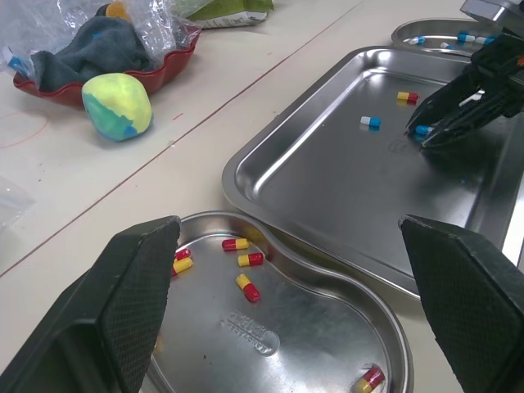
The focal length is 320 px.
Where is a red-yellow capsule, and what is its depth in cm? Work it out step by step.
Position in the image: (248, 288)
Edges: (238, 276), (257, 300)
Size in the image = √((257 - 238)² + (300 - 276)²) = 31 px
Actual size ≈ 2.0 cm
Depth = focal length · actual size / size in the image = 320 · 2.0 / 31 = 20.6 cm
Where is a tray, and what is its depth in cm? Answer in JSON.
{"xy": [317, 325], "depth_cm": 19.0}
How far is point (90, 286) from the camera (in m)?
0.06
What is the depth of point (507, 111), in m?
0.26
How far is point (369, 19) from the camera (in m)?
0.51
